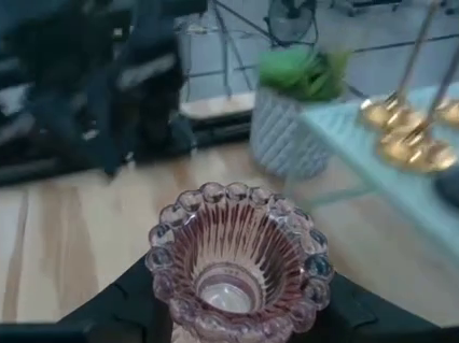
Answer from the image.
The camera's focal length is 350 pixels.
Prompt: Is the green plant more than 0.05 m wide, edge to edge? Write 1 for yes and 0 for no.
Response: 1

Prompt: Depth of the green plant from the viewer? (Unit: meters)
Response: 0.470 m

